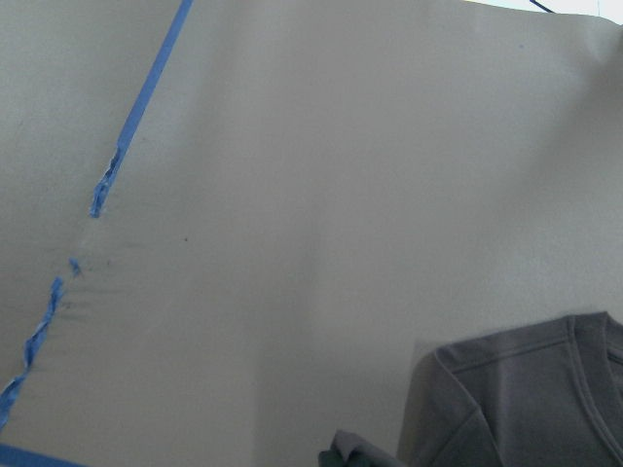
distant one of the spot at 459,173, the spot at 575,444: spot at 459,173
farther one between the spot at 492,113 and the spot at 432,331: spot at 492,113
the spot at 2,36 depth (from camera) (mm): 369
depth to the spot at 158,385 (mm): 264
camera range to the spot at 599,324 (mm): 278
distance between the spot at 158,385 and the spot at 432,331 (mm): 167
